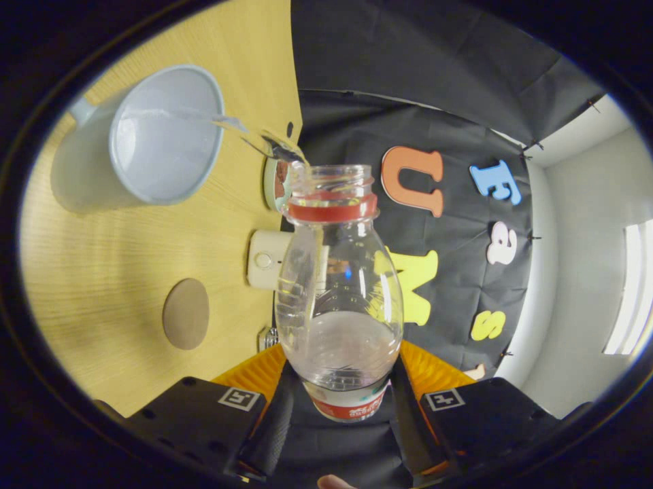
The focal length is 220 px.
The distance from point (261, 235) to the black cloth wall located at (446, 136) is 104.9 centimeters.
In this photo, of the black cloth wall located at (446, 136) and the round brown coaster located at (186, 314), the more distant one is the black cloth wall.
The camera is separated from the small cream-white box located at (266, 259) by 41.6 centimeters.
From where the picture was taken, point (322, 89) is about 77.5 centimeters away.
